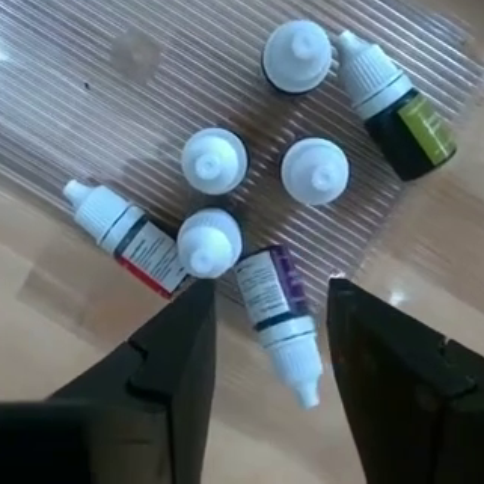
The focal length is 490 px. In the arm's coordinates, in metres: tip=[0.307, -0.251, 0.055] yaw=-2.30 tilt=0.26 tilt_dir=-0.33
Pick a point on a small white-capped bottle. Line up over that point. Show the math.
Small white-capped bottle: at (133, 240)
Where the gripper would land: (273, 260)
Error right in the image ~ -0.043 m
Error up in the image ~ 0.005 m
Image right, in the arm's axes = (cos(yaw), sin(yaw)) = (cos(-2.30), sin(-2.30)) = (-0.666, -0.746)
Image up, in the arm's axes = (-sin(yaw), cos(yaw)) = (0.746, -0.666)
Move = error right * image right + error up * image up = -0.043 * (-0.666, -0.746) + 0.005 * (0.746, -0.666) = (0.032, 0.029) m
Target = tip + move = (0.307, -0.251) + (0.032, 0.029) = (0.339, -0.222) m
Distance to move = sqrt(0.032**2 + 0.029**2) = 0.043 m
Already lined up (within 0.02 m)? 0.043 >= 0.02, so no
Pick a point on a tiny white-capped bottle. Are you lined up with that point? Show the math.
Tiny white-capped bottle: at (210, 234)
Where the gripper would land: (273, 260)
Error right in the image ~ -0.017 m
Error up in the image ~ 0.009 m
Image right, in the arm's axes = (cos(yaw), sin(yaw)) = (cos(-2.30), sin(-2.30)) = (-0.666, -0.746)
Image up, in the arm's axes = (-sin(yaw), cos(yaw)) = (0.746, -0.666)
Move = error right * image right + error up * image up = -0.017 * (-0.666, -0.746) + 0.009 * (0.746, -0.666) = (0.018, 0.007) m
Target = tip + move = (0.307, -0.251) + (0.018, 0.007) = (0.325, -0.244) m
Distance to move = sqrt(0.018**2 + 0.007**2) = 0.019 m
Lined up (within 0.02 m)? 0.019 < 0.02, so yes
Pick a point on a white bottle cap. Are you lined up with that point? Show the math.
White bottle cap: at (297, 55)
Where the gripper would land: (273, 260)
Error right in the image ~ 0.005 m
Error up in the image ~ 0.056 m
Image right, in the arm's axes = (cos(yaw), sin(yaw)) = (cos(-2.30), sin(-2.30)) = (-0.666, -0.746)
Image up, in the arm's axes = (-sin(yaw), cos(yaw)) = (0.746, -0.666)
Move = error right * image right + error up * image up = 0.005 * (-0.666, -0.746) + 0.056 * (0.746, -0.666) = (0.038, -0.041) m
Target = tip + move = (0.307, -0.251) + (0.038, -0.041) = (0.345, -0.292) m
Distance to move = sqrt(0.038**2 + (-0.041)**2) = 0.056 m
Lined up (within 0.02 m)? 0.056 >= 0.02, so no
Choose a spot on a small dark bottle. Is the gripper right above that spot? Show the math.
Small dark bottle: at (407, 128)
Where the gripper would land: (273, 260)
Error right in the image ~ 0.038 m
Error up in the image ~ 0.039 m
Image right, in the arm's axes = (cos(yaw), sin(yaw)) = (cos(-2.30), sin(-2.30)) = (-0.666, -0.746)
Image up, in the arm's axes = (-sin(yaw), cos(yaw)) = (0.746, -0.666)
Move = error right * image right + error up * image up = 0.038 * (-0.666, -0.746) + 0.039 * (0.746, -0.666) = (0.004, -0.054) m
Target = tip + move = (0.307, -0.251) + (0.004, -0.054) = (0.311, -0.305) m
Distance to move = sqrt(0.004**2 + (-0.054)**2) = 0.054 m
Lined up (within 0.02 m)? 0.054 >= 0.02, so no
